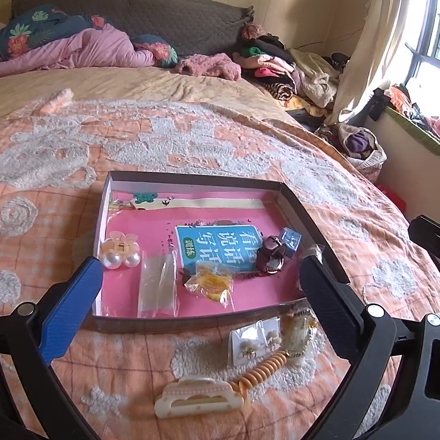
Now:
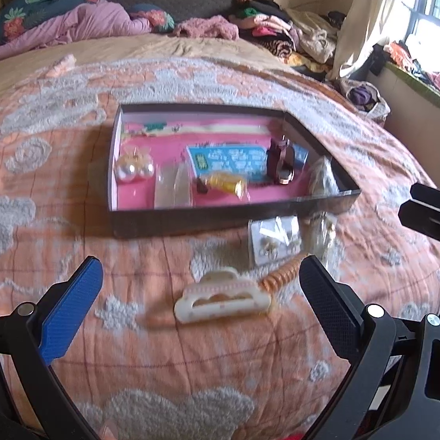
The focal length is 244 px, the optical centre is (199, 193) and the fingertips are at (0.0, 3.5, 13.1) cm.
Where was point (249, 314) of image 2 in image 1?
[222, 412]
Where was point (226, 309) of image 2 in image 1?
[201, 410]
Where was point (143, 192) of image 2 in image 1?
[128, 282]
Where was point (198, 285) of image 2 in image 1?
[177, 388]
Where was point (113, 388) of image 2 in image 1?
out of view
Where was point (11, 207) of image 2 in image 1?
out of view
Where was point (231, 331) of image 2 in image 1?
[205, 422]
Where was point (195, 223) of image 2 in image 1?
[177, 326]
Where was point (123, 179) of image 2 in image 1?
[108, 267]
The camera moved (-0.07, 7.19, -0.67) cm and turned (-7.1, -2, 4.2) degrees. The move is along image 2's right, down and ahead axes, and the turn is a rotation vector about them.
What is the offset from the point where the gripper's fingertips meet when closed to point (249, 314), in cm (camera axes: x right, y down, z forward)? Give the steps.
In image 1: (222, 412)
Lens distortion: too large to triangulate
Estimated depth ≈ 17.4 cm
Right of the camera ≈ 4.0 cm
Down from the camera ≈ 9.6 cm
Offset = (right, down, depth) - fingertips = (4.0, 9.6, 17.4) - (0.0, 3.5, 13.1) = (4.0, 6.1, 4.3) cm
Between the fingers? no
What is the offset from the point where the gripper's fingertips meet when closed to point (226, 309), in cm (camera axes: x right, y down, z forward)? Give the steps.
In image 1: (201, 410)
Lens distortion: too large to triangulate
Estimated depth ≈ 16.9 cm
Right of the camera ≈ 2.0 cm
Down from the camera ≈ 8.8 cm
Offset = (right, down, depth) - fingertips = (2.0, 8.8, 16.9) - (0.0, 3.5, 13.1) = (2.0, 5.3, 3.8) cm
Between the fingers? no
